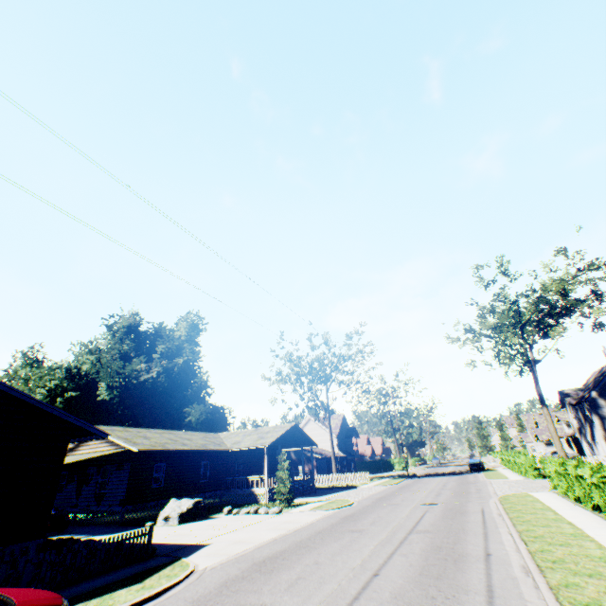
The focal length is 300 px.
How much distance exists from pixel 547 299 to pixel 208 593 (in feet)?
123

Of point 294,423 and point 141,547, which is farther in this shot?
point 294,423

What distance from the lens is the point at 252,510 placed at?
20.1 metres

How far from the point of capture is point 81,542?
43.0 ft

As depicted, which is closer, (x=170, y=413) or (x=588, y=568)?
(x=588, y=568)

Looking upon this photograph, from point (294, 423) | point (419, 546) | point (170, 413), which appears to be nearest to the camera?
point (419, 546)

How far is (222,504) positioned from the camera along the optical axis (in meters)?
26.8

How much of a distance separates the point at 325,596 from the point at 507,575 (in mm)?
4469

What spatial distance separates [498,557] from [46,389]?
50526mm

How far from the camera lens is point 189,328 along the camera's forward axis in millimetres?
49031

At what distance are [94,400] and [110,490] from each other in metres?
26.9

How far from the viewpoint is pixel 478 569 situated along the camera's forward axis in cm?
785

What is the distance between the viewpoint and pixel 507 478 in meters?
28.0

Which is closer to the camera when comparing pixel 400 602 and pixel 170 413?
pixel 400 602

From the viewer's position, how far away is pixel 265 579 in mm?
8289

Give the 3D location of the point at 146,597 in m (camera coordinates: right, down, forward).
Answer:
(-3.93, 7.37, 7.59)

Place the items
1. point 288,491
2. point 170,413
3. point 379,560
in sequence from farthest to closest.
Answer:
point 170,413, point 288,491, point 379,560

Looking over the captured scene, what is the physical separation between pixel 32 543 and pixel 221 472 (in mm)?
20233

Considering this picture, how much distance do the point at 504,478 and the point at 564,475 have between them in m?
15.9

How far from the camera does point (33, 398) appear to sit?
36.3ft

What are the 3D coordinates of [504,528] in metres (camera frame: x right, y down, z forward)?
(7.67, 8.61, 11.55)

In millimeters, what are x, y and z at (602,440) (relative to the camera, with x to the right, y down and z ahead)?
(34555, 15886, 34938)

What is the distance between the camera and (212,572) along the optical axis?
926 centimetres
